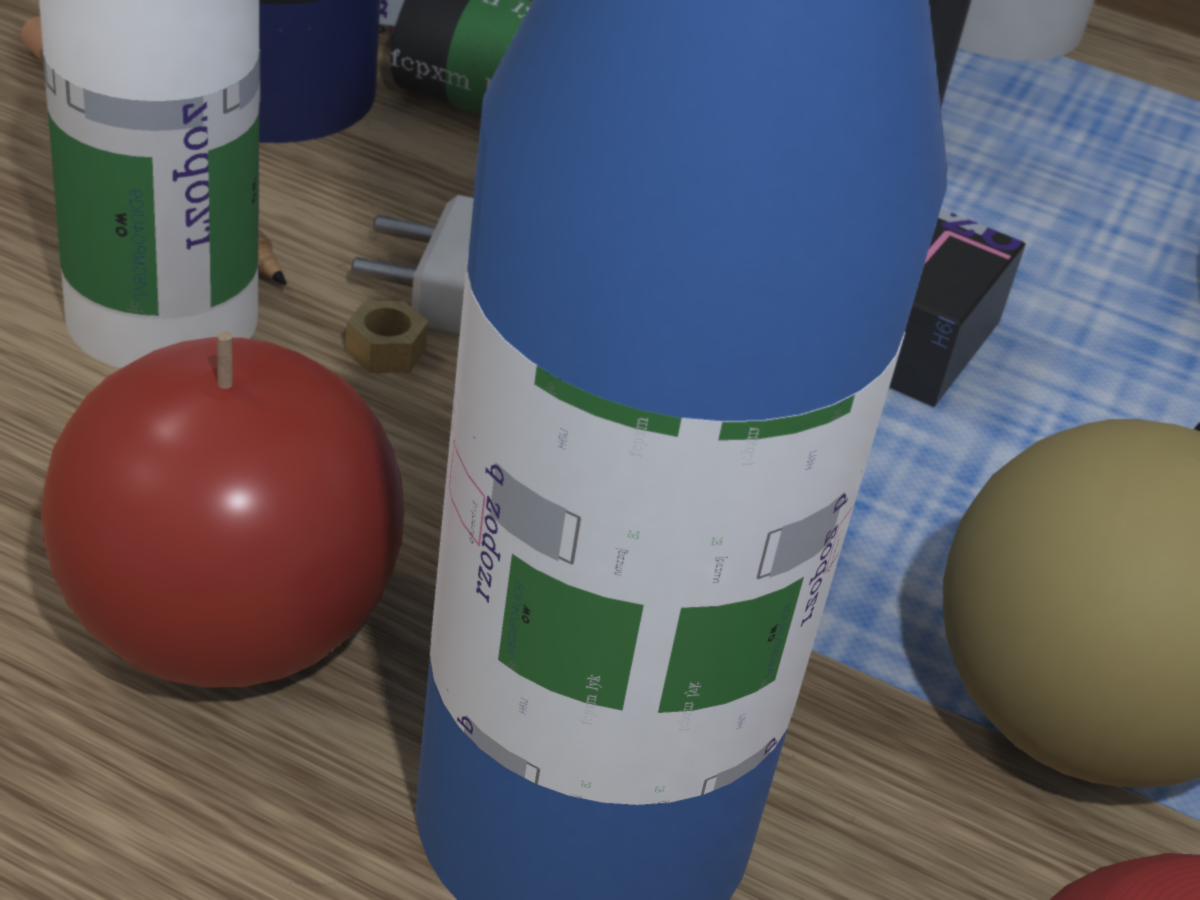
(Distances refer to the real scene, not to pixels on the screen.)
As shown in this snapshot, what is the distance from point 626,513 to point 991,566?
0.103m

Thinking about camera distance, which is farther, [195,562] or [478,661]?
[195,562]

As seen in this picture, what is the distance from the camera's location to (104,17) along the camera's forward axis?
341 millimetres

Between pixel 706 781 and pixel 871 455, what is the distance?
14.9 cm

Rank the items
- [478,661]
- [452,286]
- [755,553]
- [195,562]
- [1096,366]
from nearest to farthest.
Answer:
1. [755,553]
2. [478,661]
3. [195,562]
4. [452,286]
5. [1096,366]

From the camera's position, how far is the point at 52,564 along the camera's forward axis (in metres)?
0.307

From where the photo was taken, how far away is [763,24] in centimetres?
19.6

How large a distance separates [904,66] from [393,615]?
0.177 meters

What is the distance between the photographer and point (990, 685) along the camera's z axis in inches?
12.37

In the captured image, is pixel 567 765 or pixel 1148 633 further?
pixel 1148 633

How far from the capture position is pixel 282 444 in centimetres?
29.7

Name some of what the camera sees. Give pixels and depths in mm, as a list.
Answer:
- nut (386, 336): 400 mm

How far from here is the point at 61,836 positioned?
29.9 centimetres

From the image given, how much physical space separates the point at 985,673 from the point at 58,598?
0.173 m

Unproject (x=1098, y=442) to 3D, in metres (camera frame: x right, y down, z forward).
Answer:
(0.087, -0.001, 0.312)

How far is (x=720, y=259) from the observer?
20.5cm

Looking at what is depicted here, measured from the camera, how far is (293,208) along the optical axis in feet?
1.474

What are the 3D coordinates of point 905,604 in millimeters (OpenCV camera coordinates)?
(63, 32, 367)
